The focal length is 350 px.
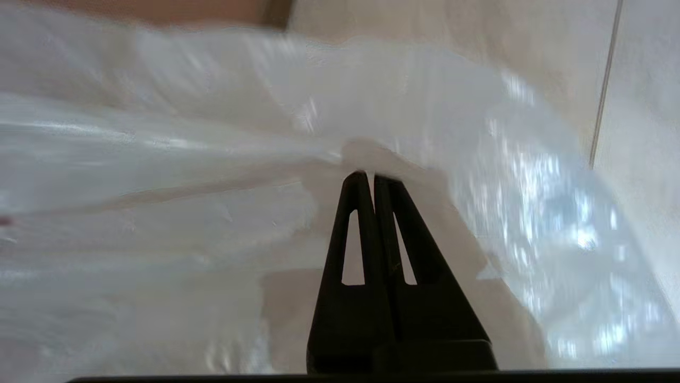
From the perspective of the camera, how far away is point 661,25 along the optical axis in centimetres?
25.6
